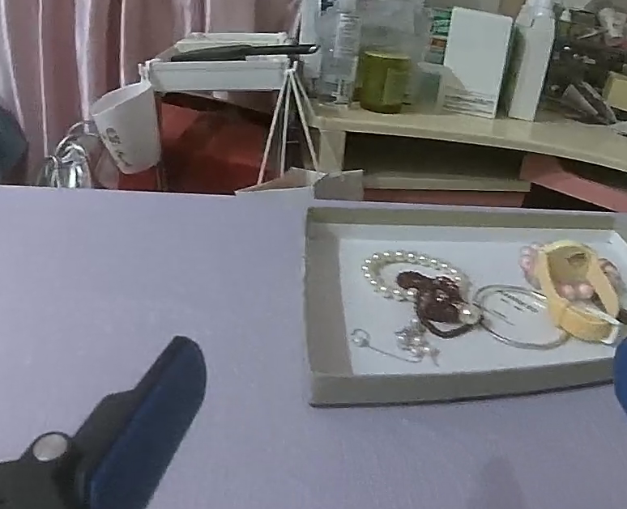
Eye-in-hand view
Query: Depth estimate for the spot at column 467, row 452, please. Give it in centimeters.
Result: 23.6cm.
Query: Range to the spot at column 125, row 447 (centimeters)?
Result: 8.0cm.
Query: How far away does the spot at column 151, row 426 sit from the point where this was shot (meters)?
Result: 0.089m.
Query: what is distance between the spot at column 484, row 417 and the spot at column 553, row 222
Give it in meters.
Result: 0.241m.
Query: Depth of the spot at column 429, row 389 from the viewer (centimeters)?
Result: 25.8cm.
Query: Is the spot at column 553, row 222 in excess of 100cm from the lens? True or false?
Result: False.
